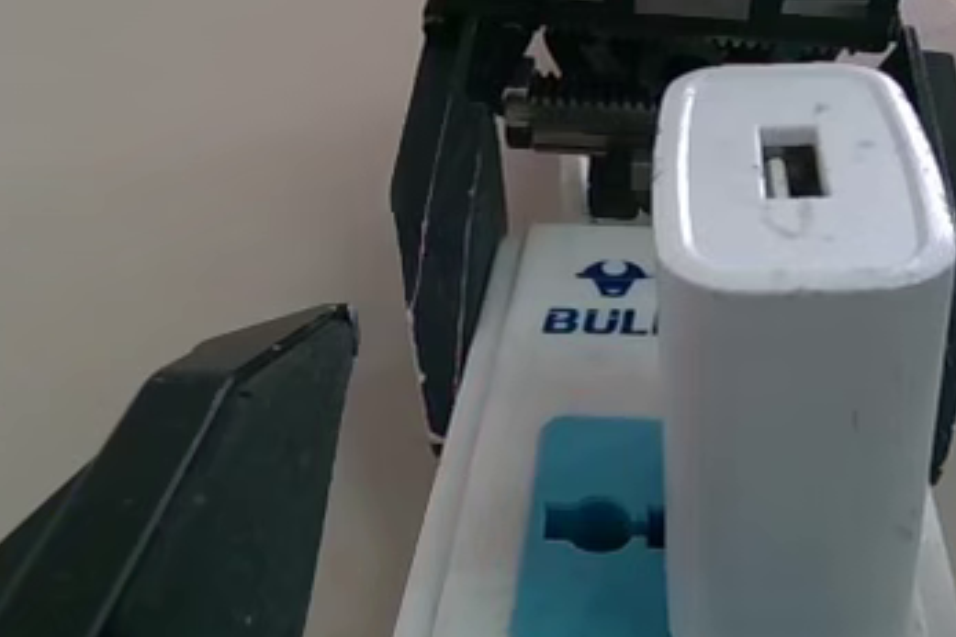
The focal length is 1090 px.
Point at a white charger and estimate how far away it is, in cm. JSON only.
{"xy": [803, 216], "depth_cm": 8.7}
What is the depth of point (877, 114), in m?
0.099
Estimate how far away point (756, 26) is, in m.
0.181
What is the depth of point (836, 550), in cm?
9.5
